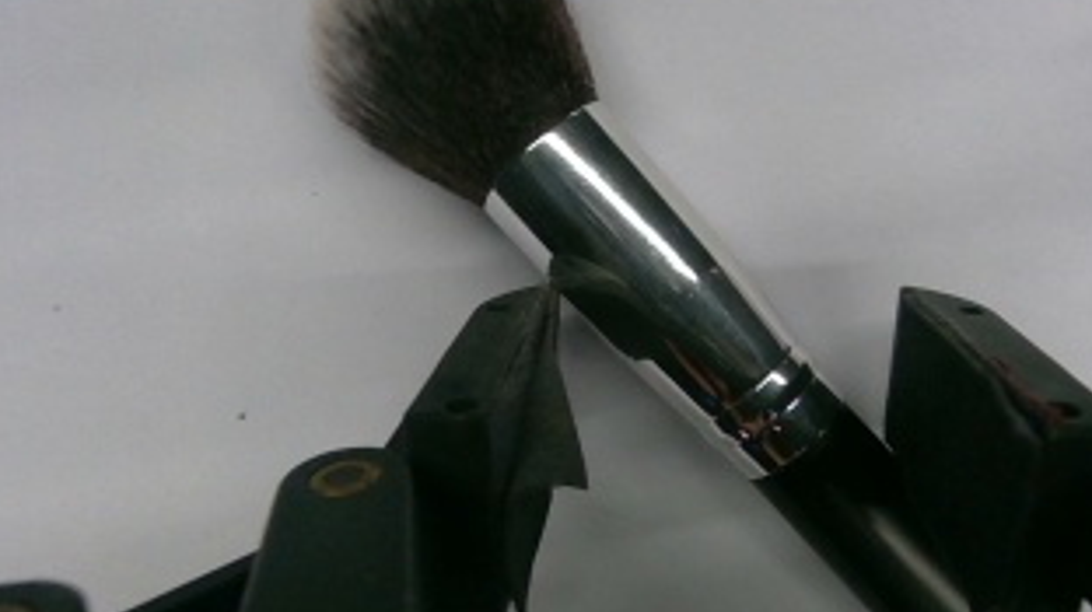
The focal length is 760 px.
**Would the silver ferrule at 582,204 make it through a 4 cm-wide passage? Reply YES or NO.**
YES.

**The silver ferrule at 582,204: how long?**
4.9 cm.

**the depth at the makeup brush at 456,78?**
8.9 cm.

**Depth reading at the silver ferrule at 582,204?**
9.3 cm.

